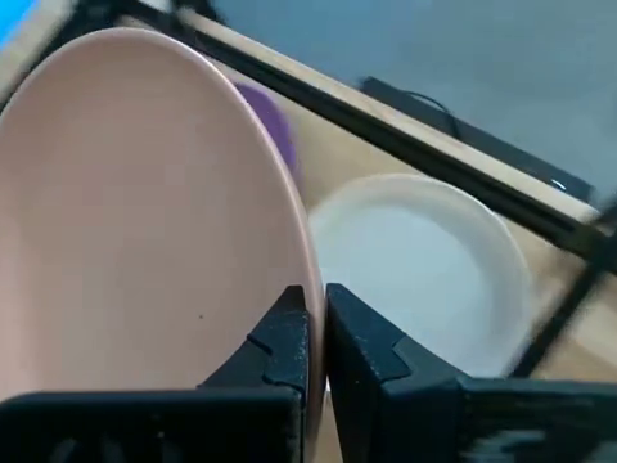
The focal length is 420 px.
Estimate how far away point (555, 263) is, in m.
0.350
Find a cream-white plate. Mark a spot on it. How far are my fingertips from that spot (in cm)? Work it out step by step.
Where the fingertips would meet: pixel (316, 303), depth ≈ 10.9 cm
Cream-white plate: pixel (420, 278), depth ≈ 33.6 cm
Forward = object depth - fingertip depth = 33.6 - 10.9 = 22.7 cm
Right of the fingertips ≈ 10.7 cm
Down from the fingertips ≈ 1.9 cm
Distance = √(forward² + right² + down²) = √(22.7² + 10.7² + 1.9²) = 25.2 cm
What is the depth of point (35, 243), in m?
0.190
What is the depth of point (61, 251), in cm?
18.5
